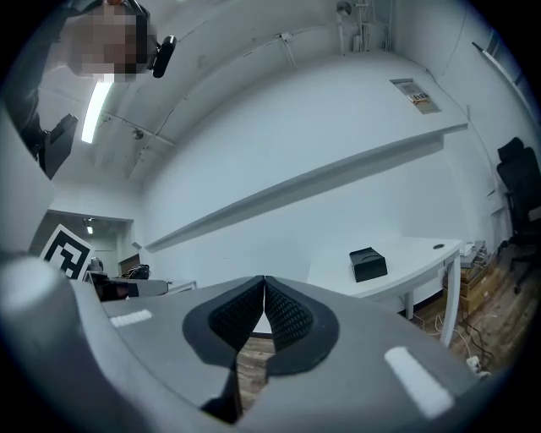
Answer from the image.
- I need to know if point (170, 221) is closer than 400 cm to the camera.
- yes
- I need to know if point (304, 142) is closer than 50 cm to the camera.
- no
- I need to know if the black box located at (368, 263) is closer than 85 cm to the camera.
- yes
